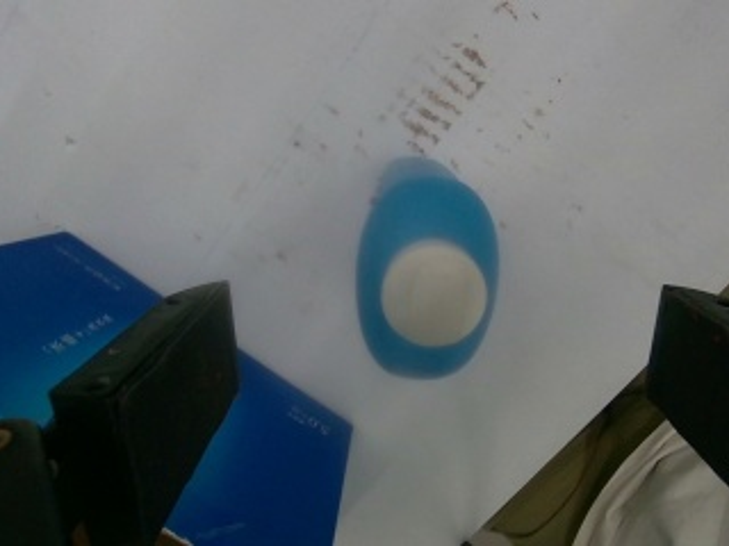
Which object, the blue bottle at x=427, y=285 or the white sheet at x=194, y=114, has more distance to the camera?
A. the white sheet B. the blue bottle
A

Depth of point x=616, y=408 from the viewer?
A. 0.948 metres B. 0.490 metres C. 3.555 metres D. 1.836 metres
B

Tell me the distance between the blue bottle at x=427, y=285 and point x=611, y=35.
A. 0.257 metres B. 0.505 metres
A

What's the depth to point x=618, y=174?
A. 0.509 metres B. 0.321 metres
B

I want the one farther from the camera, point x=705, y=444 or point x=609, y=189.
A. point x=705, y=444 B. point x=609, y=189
B

